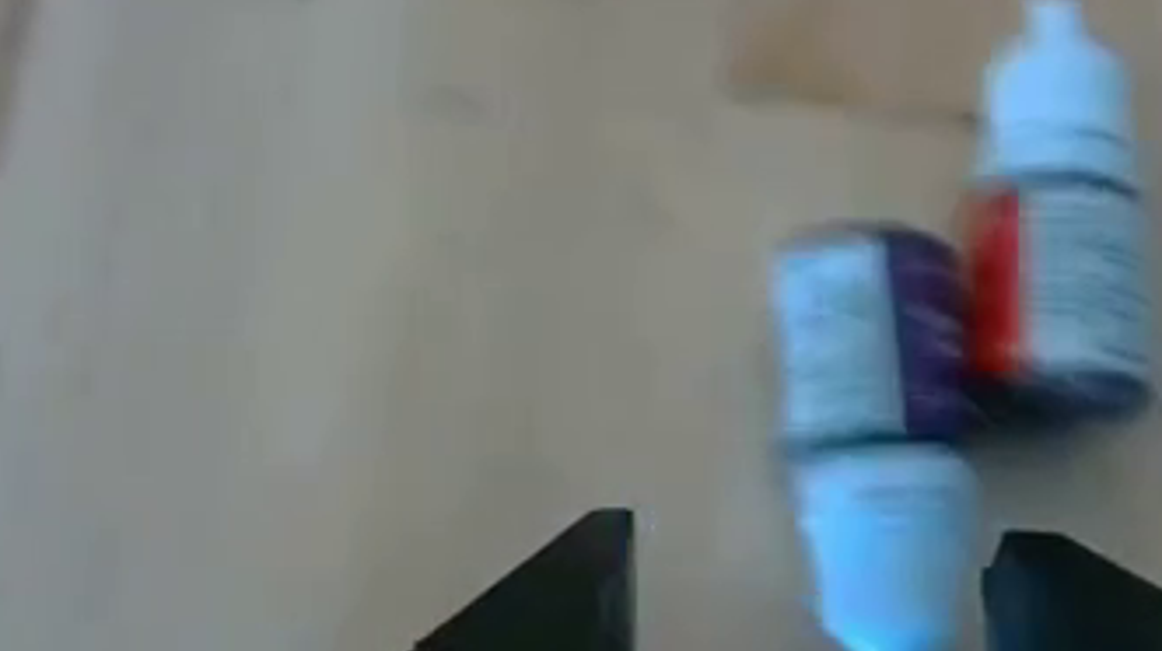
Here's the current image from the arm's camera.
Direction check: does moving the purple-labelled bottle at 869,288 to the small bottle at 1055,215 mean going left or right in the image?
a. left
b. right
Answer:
b
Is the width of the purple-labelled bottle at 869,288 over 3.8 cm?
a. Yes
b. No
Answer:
b
